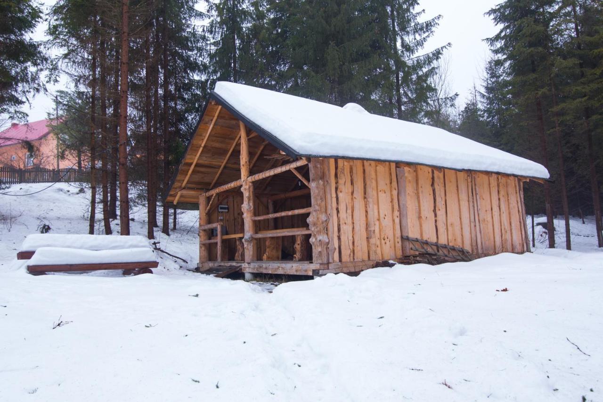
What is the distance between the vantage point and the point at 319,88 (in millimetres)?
20078

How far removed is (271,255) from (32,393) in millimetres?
8663

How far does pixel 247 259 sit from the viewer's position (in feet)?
31.8

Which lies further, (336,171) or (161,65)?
(161,65)

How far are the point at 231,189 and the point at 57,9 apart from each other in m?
10.2

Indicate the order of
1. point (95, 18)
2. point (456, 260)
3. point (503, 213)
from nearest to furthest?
1. point (456, 260)
2. point (503, 213)
3. point (95, 18)

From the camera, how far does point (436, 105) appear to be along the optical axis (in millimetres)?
21922

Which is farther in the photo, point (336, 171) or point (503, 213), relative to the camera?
point (503, 213)

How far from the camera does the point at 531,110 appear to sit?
834 inches

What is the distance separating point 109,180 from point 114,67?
6.61 m

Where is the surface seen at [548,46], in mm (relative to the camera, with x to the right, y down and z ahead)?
(11861, -7409, 18938)

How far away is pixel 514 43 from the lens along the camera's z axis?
19734 mm

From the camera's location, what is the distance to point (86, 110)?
16.1m

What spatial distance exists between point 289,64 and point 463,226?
1603cm

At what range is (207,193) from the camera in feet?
42.2

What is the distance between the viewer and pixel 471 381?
114 inches

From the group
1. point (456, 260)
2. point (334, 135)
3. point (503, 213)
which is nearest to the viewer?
point (334, 135)

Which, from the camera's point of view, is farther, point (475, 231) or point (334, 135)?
point (475, 231)

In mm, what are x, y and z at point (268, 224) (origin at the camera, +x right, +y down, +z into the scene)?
(-1130, 796, 13586)

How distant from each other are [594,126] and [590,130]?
0.28 metres

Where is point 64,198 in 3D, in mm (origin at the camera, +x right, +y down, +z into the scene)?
(-13168, -131, 21859)

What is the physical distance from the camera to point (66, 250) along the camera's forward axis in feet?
26.2

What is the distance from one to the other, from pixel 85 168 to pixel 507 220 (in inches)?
590
